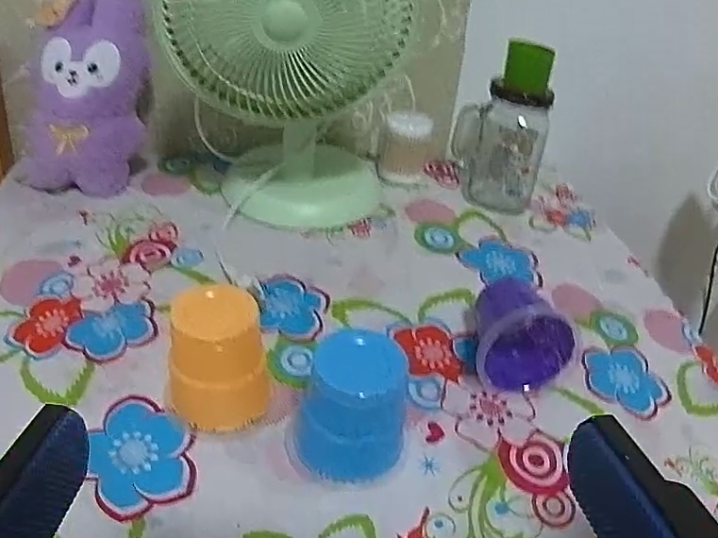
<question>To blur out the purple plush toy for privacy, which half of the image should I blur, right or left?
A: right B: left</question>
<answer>B</answer>
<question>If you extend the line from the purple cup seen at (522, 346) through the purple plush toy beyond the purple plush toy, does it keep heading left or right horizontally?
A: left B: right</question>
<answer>A</answer>
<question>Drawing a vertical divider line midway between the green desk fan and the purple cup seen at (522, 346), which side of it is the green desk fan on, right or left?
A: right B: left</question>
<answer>B</answer>
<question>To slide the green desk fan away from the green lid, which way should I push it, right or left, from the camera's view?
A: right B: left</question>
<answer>B</answer>
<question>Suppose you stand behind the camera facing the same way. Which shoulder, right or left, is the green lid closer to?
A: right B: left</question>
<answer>A</answer>
